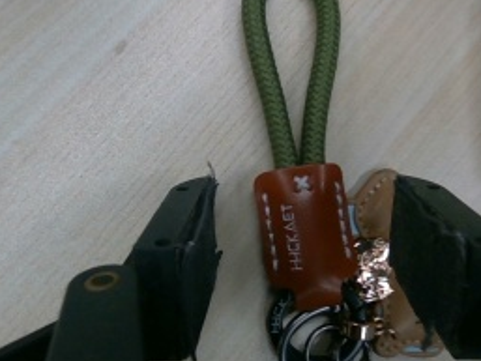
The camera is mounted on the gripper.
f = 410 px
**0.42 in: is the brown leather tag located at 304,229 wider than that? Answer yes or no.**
Yes.

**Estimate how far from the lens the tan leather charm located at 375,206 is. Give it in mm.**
124 mm.

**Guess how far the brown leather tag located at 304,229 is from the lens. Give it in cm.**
11.2 cm.

